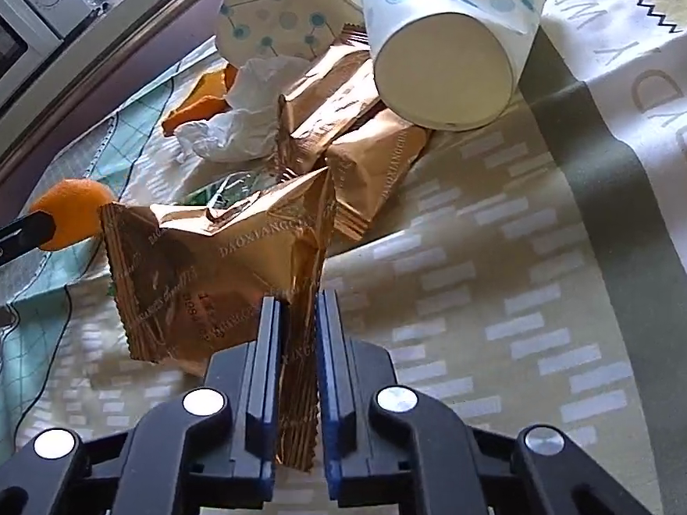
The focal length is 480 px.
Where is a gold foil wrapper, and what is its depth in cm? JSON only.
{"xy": [366, 161], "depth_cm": 17.7}
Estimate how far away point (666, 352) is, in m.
0.084
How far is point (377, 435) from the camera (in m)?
0.074
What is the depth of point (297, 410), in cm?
11.7
